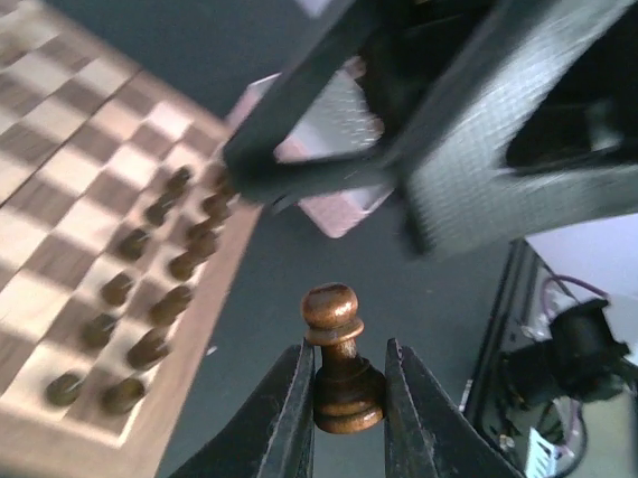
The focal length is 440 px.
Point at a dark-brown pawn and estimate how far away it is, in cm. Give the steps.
Location: (341, 363)
Edges: (337, 283), (353, 432)
Apparent size = sqrt((353 - 337)^2 + (432 - 283)^2) = 150 px
True size ≈ 2.9 cm
Distance = focal length * true size / apparent size = 440 * 2.9 / 150 = 8.5 cm
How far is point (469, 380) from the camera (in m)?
0.475
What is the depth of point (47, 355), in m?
0.229
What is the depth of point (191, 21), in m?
0.497
